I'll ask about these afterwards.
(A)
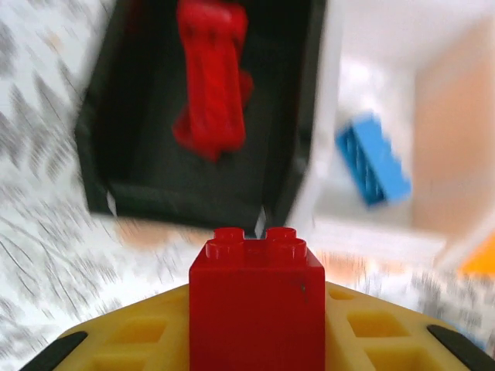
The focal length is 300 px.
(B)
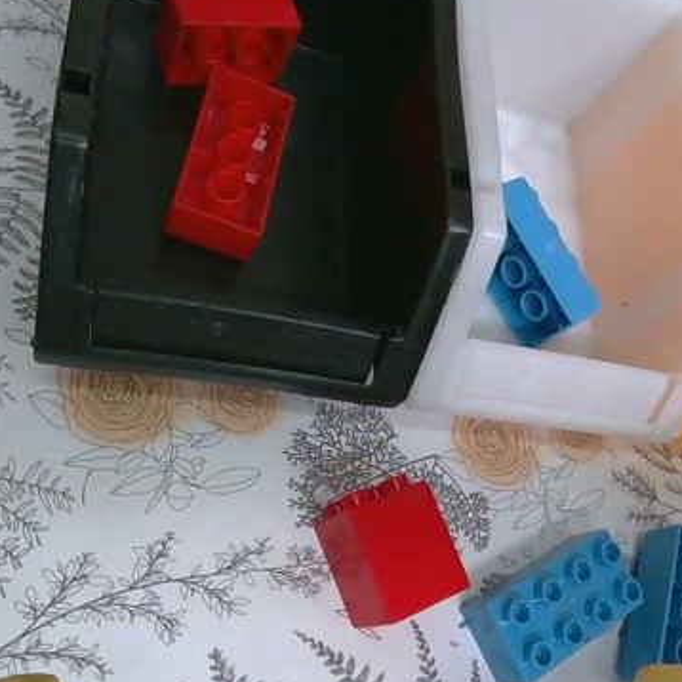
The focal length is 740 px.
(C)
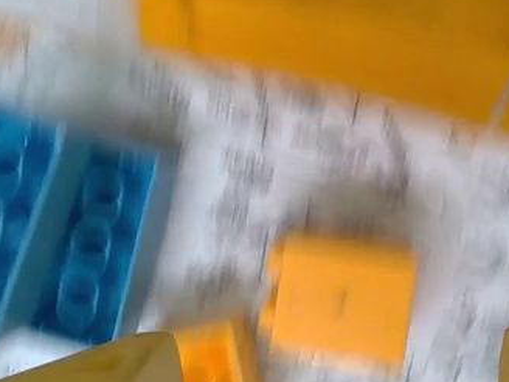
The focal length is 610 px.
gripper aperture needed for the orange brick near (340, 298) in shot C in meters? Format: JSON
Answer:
{"value_m": 0.040}
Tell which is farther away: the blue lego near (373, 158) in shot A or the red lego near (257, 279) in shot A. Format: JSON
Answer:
{"value": "blue lego"}
